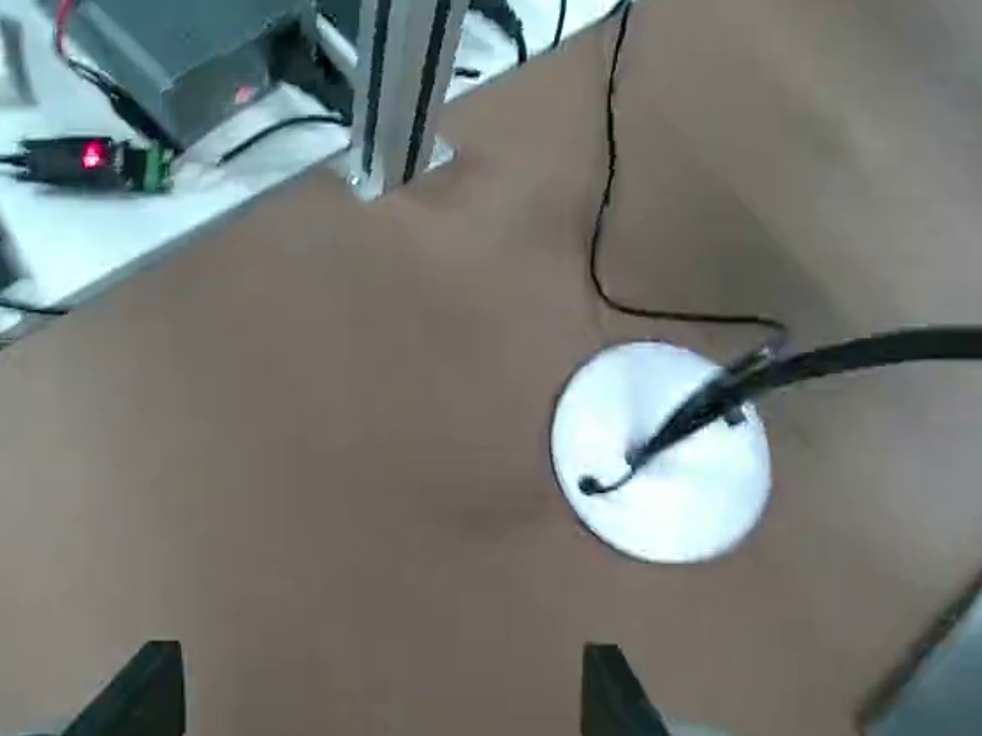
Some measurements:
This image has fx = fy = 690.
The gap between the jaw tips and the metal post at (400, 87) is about 31cm.
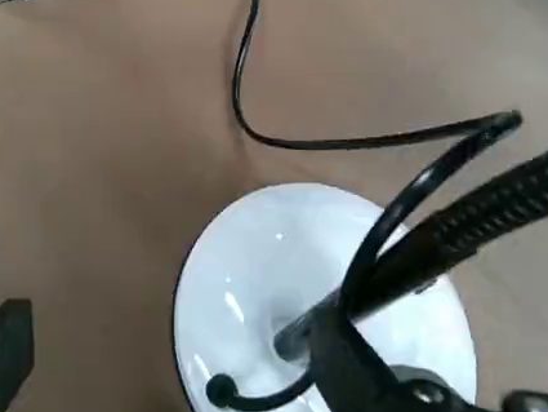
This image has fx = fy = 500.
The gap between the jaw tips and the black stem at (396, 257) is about 7cm.
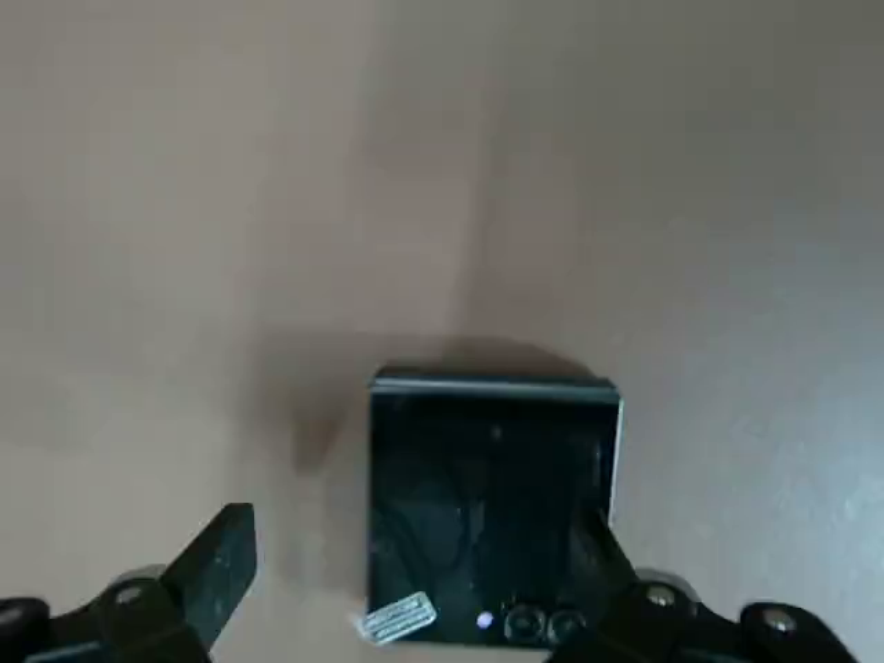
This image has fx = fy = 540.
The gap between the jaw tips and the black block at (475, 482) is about 2cm.
